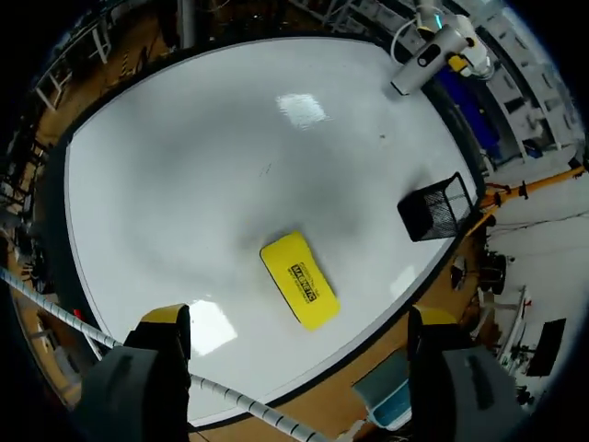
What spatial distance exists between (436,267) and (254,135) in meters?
0.384

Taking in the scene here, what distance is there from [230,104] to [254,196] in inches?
6.09

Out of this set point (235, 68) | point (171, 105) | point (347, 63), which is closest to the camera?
point (171, 105)

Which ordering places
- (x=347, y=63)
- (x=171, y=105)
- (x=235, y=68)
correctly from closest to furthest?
(x=171, y=105) → (x=235, y=68) → (x=347, y=63)

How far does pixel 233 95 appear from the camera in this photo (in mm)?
240

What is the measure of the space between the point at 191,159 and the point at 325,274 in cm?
22.8

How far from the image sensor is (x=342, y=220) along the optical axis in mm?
255

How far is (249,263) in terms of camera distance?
0.217 meters

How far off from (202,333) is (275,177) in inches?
8.58

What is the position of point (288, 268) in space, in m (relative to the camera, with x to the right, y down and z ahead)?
(-0.011, 0.045, 0.200)

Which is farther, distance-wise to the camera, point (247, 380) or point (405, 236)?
point (405, 236)

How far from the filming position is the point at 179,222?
0.661 feet

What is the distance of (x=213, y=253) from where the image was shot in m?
0.208

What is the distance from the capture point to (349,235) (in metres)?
0.254

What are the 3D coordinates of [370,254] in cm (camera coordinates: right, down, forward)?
(10.0, 4.1, 25.9)

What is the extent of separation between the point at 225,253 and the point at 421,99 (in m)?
0.596

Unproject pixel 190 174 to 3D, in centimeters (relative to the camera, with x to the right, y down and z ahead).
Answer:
(-13.8, -6.4, 21.2)

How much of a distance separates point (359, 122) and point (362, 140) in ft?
0.133

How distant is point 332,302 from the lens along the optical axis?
20.5 cm

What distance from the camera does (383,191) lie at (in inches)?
11.05

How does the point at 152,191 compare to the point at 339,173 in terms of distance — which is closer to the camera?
the point at 152,191

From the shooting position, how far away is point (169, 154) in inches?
8.14
